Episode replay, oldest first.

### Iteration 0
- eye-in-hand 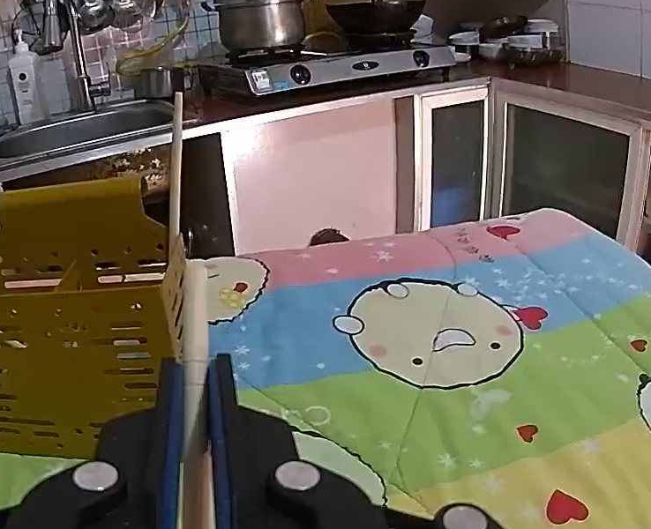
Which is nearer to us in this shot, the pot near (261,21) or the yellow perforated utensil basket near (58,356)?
The yellow perforated utensil basket sits closer.

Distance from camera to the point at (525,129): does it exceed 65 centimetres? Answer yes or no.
Yes.


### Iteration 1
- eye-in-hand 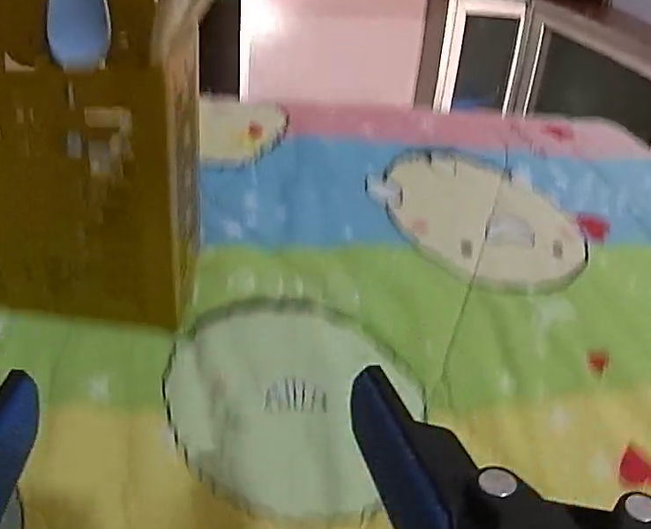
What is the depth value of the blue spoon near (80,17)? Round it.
Roughly 22 centimetres from the viewpoint.

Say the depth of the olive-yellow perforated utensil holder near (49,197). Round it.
About 20 centimetres from the camera.

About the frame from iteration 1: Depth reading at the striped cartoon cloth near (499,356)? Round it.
It's 26 centimetres away.

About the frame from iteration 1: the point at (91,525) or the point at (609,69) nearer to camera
The point at (91,525) is closer.

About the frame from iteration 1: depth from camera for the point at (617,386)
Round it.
It's roughly 25 centimetres from the lens.

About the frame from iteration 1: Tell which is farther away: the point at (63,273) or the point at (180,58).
It would be the point at (63,273).

